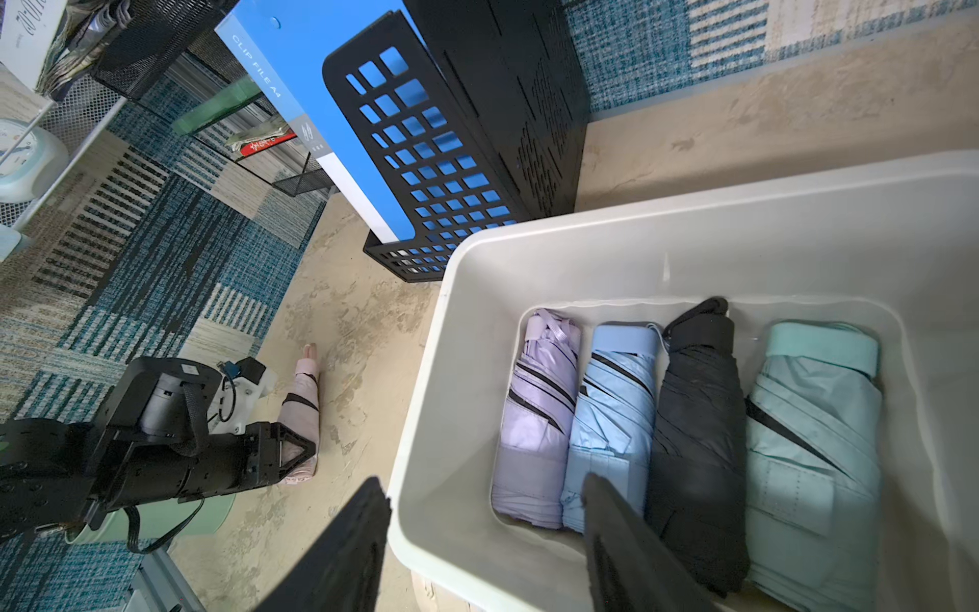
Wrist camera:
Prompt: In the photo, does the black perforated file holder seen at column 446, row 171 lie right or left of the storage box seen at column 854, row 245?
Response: left

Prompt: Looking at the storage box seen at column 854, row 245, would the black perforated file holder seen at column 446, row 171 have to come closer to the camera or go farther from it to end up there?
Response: closer

